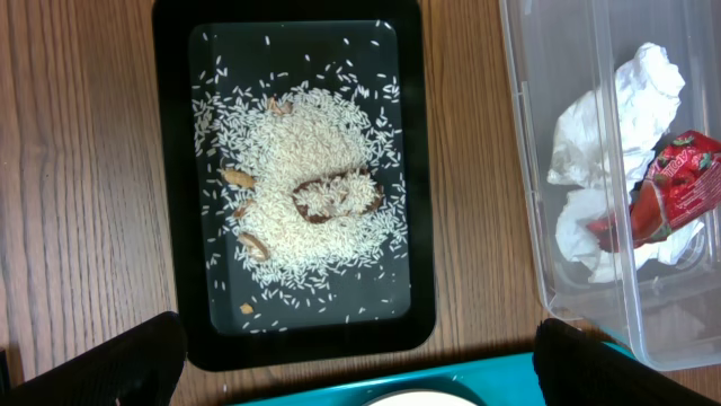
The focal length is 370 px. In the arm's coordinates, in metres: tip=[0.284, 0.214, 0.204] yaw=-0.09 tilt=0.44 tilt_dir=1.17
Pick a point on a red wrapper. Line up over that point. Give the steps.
Red wrapper: pixel (682, 182)
Spot straight below the gripper: (324, 236)
Offset right in the image: about 0.297 m
Offset up in the image: about 0.049 m
Image right, in the arm's axes = (cos(yaw), sin(yaw)) = (cos(-0.09), sin(-0.09)) = (0.996, -0.090)
Image up, in the arm's axes = (-sin(yaw), cos(yaw)) = (0.090, 0.996)
Move = offset right * image right + offset up * image up = 0.297 * (0.996, -0.090) + 0.049 * (0.090, 0.996) = (0.300, 0.022) m
New position = tip + move = (0.284, 0.214) + (0.300, 0.022) = (0.584, 0.236) m
Length of the move = sqrt(0.300^2 + 0.022^2) = 0.301 m
Lined up before moving (within 0.02 m)? 0.301 >= 0.02, so no
